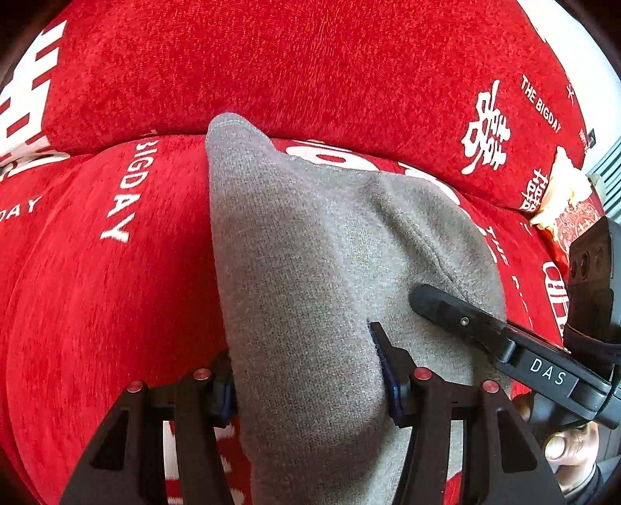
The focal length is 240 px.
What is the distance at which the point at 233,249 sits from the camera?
0.105 metres

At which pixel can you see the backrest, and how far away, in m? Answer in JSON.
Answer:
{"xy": [271, 69], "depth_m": 0.197}

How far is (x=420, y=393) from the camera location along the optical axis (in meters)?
0.069

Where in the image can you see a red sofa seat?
[97,310]

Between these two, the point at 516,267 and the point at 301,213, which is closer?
the point at 301,213

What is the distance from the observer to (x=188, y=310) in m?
0.144

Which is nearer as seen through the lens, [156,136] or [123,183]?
[123,183]

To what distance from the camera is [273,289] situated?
94mm

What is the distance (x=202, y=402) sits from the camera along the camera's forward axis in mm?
65

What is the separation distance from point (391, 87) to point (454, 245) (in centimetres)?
22.7

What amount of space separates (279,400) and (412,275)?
11.1cm

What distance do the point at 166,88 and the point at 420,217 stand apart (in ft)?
0.992

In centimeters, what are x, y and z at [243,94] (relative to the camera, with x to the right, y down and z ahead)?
(-8.0, -19.8, 22.0)

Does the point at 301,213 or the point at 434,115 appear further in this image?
the point at 434,115

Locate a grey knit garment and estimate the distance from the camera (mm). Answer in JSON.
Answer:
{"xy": [311, 252], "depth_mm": 108}

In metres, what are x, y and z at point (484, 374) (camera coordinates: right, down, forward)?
(0.107, 0.069, 0.110)

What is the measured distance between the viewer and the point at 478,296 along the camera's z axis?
129 millimetres

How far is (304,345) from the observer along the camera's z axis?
85mm

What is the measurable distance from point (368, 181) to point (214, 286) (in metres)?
0.151

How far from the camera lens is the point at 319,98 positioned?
9.46 inches
